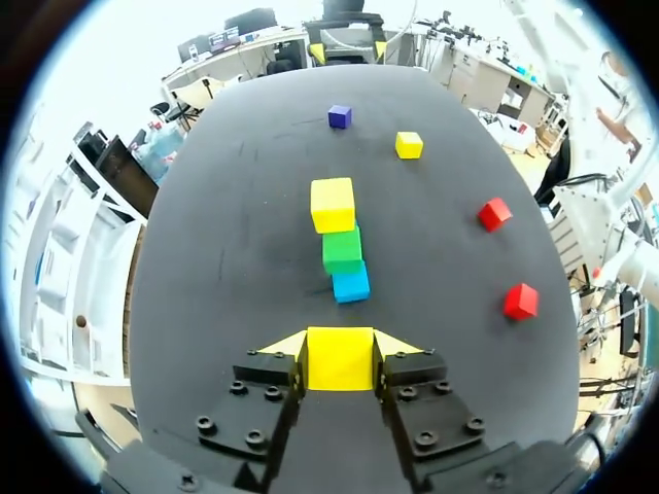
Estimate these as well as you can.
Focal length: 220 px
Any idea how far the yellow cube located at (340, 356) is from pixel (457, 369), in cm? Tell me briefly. roughly 16 cm
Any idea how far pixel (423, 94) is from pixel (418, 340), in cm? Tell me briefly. roughly 53 cm
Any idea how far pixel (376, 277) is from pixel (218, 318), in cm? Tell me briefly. roughly 18 cm
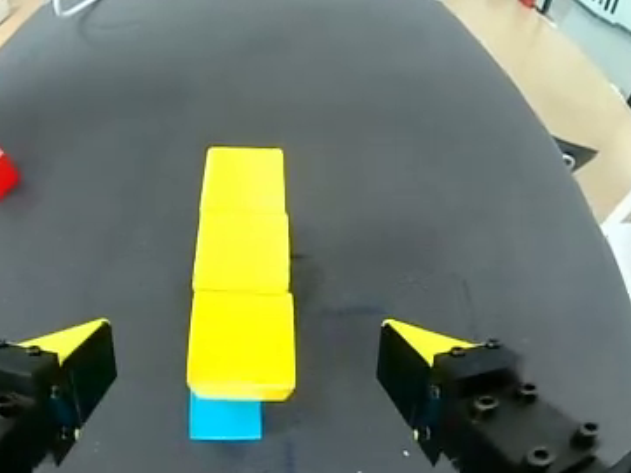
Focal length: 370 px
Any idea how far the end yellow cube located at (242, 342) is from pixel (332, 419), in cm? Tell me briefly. roughly 10 cm
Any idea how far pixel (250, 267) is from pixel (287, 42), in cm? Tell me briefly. roughly 32 cm
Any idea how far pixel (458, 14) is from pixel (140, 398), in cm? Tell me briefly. roughly 305 cm
